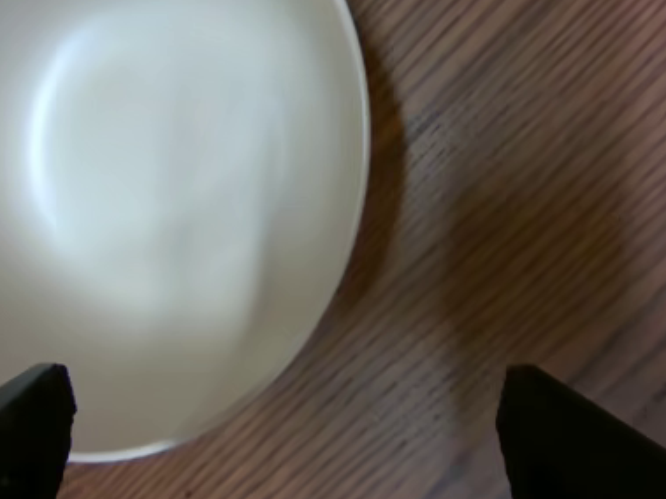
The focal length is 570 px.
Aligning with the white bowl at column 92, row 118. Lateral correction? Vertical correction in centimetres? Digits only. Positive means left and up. 7, 1
